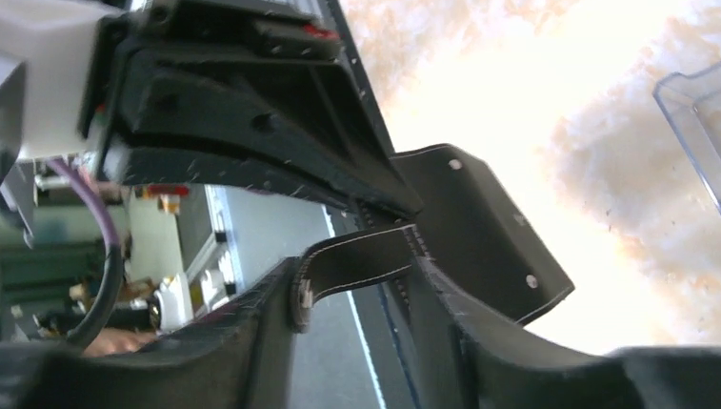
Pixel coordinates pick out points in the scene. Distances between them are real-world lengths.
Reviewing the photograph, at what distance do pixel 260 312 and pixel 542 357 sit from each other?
0.193 ft

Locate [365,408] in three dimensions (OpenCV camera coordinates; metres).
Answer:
(0.006, 0.265, 0.531)

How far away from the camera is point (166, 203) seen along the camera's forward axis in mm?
4234

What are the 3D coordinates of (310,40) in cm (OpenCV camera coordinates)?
(-2.1, -6.9, 17.3)

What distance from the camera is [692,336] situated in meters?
0.261

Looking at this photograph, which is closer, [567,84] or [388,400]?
[567,84]

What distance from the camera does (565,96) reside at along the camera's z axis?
0.325 m

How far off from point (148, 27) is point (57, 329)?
1.076 metres

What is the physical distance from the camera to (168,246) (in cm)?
424.6

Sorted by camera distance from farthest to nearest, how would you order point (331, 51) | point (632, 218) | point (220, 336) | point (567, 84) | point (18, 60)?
point (567, 84), point (632, 218), point (331, 51), point (18, 60), point (220, 336)

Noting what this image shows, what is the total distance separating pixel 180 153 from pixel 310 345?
0.542 m

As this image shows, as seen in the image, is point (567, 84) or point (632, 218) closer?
point (632, 218)

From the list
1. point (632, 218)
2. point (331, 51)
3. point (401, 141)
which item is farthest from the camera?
point (401, 141)

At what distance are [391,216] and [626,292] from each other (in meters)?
0.217

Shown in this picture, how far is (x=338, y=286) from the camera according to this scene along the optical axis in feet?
0.508

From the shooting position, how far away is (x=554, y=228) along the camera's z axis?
1.096 ft

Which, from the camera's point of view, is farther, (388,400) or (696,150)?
(388,400)

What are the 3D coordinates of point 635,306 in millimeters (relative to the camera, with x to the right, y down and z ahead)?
(196, 73, 287)

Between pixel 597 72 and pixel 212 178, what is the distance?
0.947 ft

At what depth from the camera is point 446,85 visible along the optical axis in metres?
0.424

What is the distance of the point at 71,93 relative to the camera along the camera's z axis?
13.6cm

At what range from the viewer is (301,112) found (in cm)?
17.6

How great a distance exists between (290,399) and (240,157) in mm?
644
